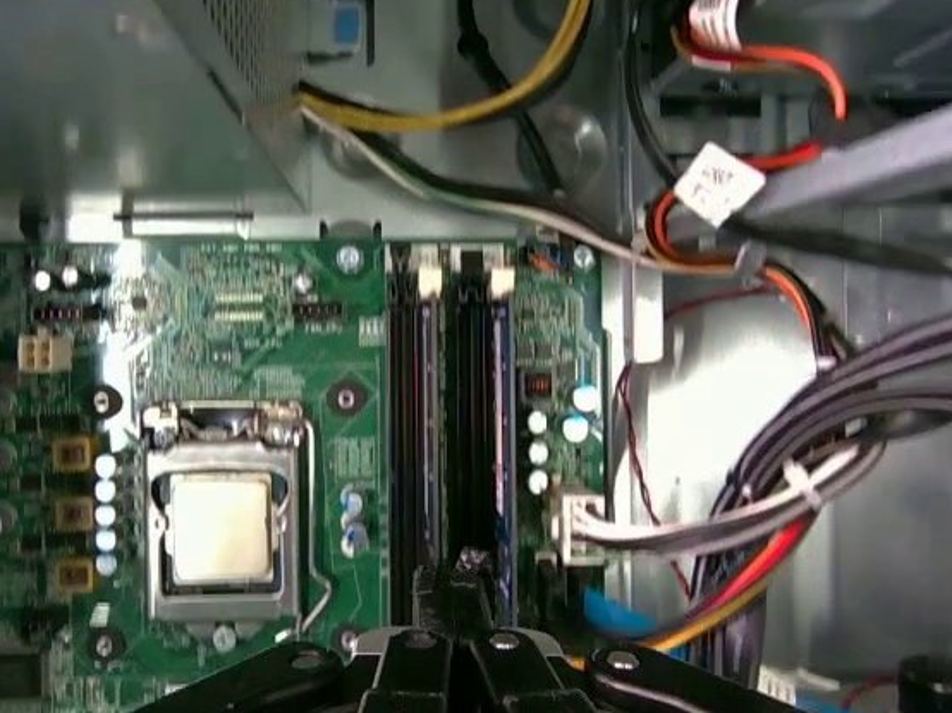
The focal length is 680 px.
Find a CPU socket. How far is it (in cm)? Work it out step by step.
Pixel: (224, 481)
Edge pixels: (226, 403), (231, 619)
Size in pixels = √((231 - 226)² + (619 - 403)²) = 216 px
Physical size ≈ 6.5 cm
Distance = focal length × physical size / size in pixels = 680 × 6.5 / 216 = 20.5 cm
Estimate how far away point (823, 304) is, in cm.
18.5
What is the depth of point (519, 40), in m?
0.225
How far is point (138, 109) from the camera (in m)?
0.113
